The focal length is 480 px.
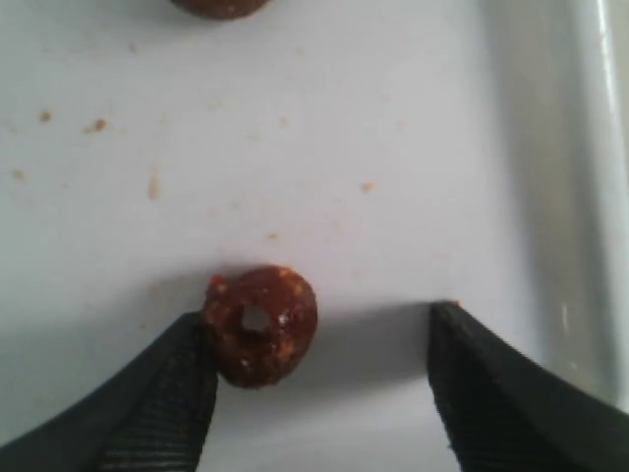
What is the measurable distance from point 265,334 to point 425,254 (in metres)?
0.042

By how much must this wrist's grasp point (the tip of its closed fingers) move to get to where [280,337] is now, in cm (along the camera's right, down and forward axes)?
(-0.9, -0.5, -1.5)

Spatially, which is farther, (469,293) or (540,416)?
(469,293)

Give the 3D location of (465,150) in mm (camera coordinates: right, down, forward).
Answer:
(34, -14, 107)

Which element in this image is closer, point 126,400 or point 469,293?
point 126,400

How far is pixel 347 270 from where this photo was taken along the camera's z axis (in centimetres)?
11.9

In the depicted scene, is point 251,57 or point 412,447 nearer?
point 251,57

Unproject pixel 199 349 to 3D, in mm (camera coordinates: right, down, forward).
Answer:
(-25, 29, 105)

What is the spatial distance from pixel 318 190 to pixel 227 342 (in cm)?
3.9

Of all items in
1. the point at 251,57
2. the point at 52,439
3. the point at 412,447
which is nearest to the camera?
the point at 52,439

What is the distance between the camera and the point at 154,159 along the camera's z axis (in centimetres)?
11.3

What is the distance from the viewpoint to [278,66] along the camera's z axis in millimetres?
104

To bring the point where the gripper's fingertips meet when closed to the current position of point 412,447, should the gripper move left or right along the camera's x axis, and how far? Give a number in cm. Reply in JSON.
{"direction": "right", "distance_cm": 2.6}

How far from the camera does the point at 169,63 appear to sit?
10.5cm

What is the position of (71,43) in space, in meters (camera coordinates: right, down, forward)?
(-0.052, -0.037, 0.105)

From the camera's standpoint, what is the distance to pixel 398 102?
105 mm

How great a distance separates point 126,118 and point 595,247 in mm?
108

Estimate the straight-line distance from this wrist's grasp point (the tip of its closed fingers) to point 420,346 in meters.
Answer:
0.026

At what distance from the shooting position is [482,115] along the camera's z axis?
0.104 m

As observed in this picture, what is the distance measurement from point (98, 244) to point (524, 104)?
0.104 meters

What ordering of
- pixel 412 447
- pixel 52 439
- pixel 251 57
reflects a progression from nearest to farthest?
1. pixel 52 439
2. pixel 251 57
3. pixel 412 447

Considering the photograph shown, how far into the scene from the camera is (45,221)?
0.120m

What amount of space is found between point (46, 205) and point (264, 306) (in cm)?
6.0

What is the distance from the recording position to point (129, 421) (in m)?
0.072

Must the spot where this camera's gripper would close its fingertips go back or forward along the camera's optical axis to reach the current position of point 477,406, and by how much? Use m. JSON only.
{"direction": "back", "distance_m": 0.030}

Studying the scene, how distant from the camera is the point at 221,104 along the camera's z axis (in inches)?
4.22
